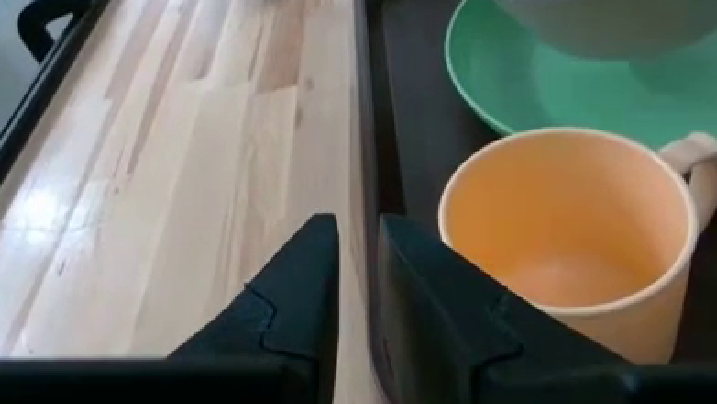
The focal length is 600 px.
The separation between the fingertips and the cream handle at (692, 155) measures 7.3 in.
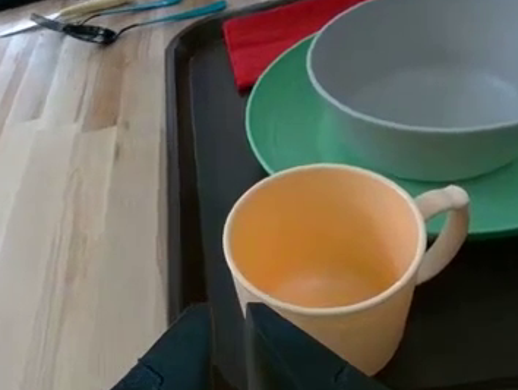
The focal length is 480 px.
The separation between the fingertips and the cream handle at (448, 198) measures 6.1 in.
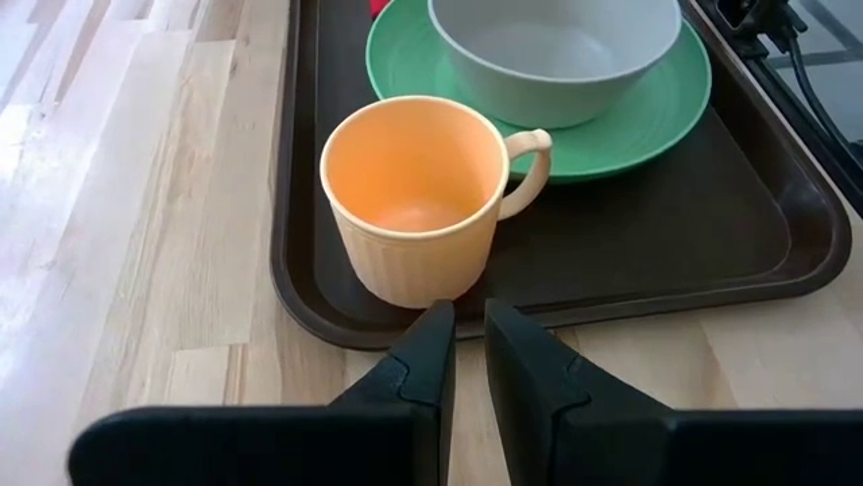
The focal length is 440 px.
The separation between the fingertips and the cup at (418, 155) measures 5.9 in.
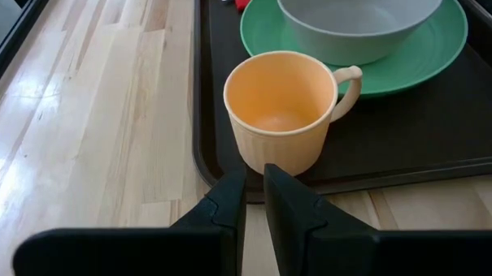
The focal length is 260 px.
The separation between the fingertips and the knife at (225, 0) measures 16.1 in.
